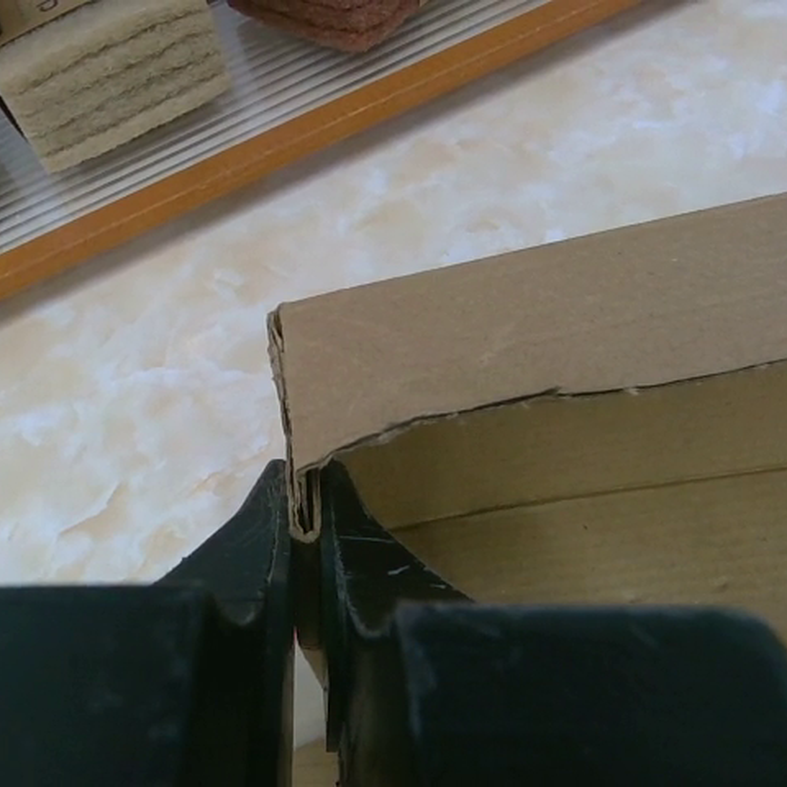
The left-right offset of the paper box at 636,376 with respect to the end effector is 1.9 in right.
